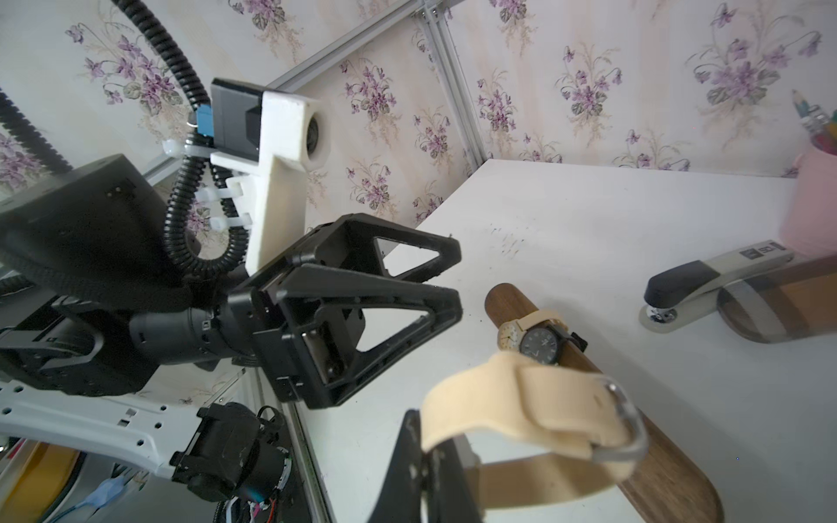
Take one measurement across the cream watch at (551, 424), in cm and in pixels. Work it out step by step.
True size ≈ 5.7 cm
Opposite edges: (421, 438), (641, 415)
Apparent size = √((641 − 421)² + (438 − 415)²) = 221 px
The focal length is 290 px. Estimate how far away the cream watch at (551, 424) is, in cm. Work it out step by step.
Distance from the camera = focal length × true size ÷ apparent size = 290 × 5.7 ÷ 221 = 7.5 cm
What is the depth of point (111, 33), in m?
0.434
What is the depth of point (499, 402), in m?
0.068
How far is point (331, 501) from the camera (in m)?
0.378
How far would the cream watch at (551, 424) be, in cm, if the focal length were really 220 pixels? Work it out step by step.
Distance from the camera = focal length × true size ÷ apparent size = 220 × 5.7 ÷ 221 = 5.7 cm
